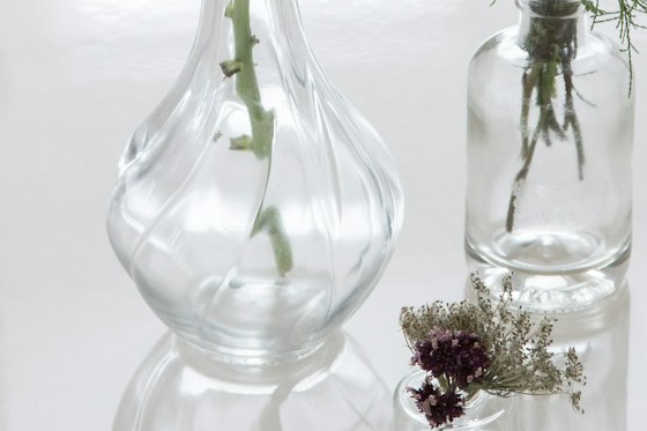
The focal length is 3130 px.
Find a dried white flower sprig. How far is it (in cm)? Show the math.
Location: (482, 358)
Edges: (411, 363), (571, 348)
Size in the image = sqrt((571 - 411)^2 + (363 - 348)^2) = 161 px
True size ≈ 5.6 cm
Depth = focal length * true size / size in the image = 3130 * 5.6 / 161 = 108.9 cm
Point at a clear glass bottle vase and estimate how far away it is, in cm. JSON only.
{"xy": [254, 164], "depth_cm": 114.3}
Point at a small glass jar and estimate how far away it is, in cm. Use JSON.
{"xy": [550, 155], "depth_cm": 121.0}
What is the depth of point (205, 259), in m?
1.147
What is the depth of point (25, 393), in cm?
118.8
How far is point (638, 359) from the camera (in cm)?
121.5
